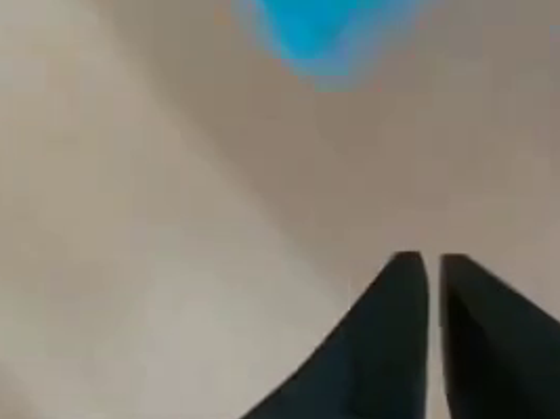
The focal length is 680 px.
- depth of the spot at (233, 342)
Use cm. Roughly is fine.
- 16 centimeters
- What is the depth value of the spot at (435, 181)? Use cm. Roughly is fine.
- 13 centimeters
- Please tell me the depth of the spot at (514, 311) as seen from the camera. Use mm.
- 77 millimeters
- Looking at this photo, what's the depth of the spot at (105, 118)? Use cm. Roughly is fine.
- 15 centimeters
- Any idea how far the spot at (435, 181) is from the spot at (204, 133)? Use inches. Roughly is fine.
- 2 inches
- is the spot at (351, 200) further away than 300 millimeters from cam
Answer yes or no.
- no
